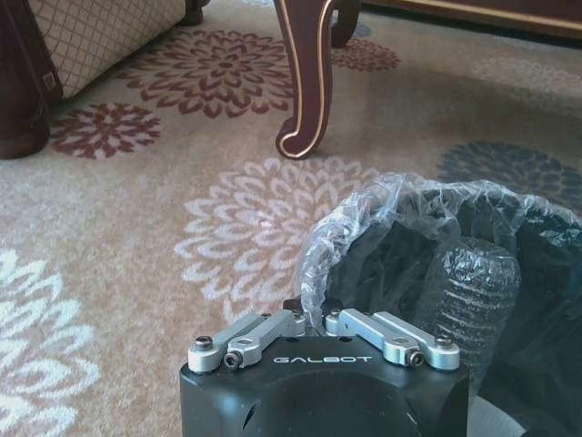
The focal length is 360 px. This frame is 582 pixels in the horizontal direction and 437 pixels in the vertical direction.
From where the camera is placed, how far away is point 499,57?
128.2cm

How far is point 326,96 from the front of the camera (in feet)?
2.09

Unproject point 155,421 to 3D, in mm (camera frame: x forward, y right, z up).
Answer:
(367, -142, -204)

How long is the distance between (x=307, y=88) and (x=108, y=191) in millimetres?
383

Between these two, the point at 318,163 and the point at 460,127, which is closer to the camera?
the point at 318,163

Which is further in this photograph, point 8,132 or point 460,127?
point 460,127

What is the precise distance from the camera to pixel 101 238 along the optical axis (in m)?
0.53

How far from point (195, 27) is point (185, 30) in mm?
50

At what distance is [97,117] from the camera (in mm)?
747

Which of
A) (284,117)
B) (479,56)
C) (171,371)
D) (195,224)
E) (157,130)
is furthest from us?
(479,56)

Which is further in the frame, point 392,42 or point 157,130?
point 392,42

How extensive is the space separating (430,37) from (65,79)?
1.26 m

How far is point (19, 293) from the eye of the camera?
17.74 inches

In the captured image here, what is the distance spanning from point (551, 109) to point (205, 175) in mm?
993

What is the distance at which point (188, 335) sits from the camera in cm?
43.8

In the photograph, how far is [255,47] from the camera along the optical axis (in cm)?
111.6

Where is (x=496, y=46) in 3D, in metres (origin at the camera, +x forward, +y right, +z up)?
(1.370, 0.788, 0.685)

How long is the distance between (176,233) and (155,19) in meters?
0.72

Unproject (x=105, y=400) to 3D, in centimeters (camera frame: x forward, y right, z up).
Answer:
(37.5, -19.7, -18.6)

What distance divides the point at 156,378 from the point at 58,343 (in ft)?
0.41

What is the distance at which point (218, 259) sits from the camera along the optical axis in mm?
538

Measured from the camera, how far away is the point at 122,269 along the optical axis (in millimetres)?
494

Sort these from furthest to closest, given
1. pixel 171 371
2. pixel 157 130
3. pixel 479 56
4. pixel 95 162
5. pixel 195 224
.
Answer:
pixel 479 56
pixel 157 130
pixel 95 162
pixel 195 224
pixel 171 371
